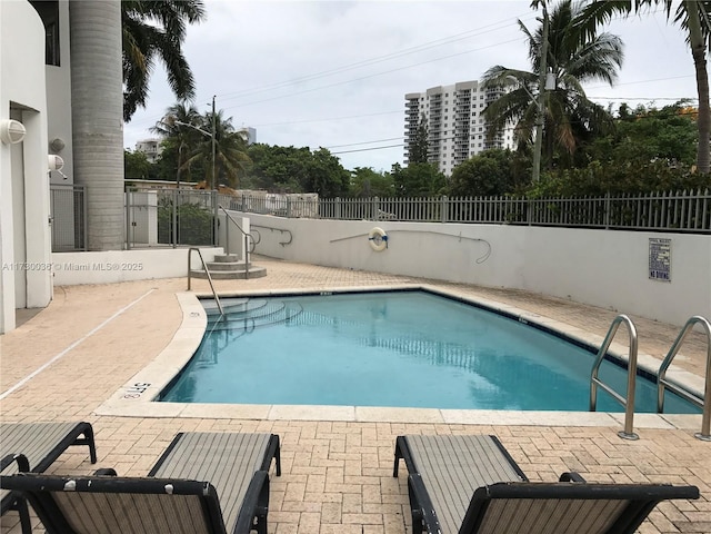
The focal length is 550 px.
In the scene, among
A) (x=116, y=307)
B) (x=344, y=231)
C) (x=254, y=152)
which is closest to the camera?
(x=116, y=307)

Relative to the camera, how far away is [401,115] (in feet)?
160

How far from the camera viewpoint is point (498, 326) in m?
9.66

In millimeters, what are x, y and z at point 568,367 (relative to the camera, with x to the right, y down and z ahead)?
(2874, 1358, 7398)

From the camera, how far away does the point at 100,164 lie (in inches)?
502

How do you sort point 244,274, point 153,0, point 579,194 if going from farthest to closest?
point 153,0, point 244,274, point 579,194

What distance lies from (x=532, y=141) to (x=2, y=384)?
81.8ft

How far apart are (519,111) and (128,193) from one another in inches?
729

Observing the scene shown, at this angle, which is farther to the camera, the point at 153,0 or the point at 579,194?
the point at 153,0

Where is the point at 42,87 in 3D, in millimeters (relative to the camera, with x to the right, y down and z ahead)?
(-5082, -2915, 8898)

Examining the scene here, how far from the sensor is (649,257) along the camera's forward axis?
9203 millimetres

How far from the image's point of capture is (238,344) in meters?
8.52

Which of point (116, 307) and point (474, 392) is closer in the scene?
point (474, 392)

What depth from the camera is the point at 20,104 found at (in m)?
7.95

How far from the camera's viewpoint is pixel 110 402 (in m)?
4.76

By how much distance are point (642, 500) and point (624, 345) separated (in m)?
6.05

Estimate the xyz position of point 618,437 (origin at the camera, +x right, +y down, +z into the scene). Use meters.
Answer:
(2.02, 1.31, 4.21)

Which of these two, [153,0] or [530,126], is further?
[530,126]

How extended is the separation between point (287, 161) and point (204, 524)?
60.3 metres

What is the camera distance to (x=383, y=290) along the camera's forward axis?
12891mm

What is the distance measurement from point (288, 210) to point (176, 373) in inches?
561

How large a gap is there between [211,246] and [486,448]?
1265 cm

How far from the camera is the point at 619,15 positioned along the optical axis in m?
10.9
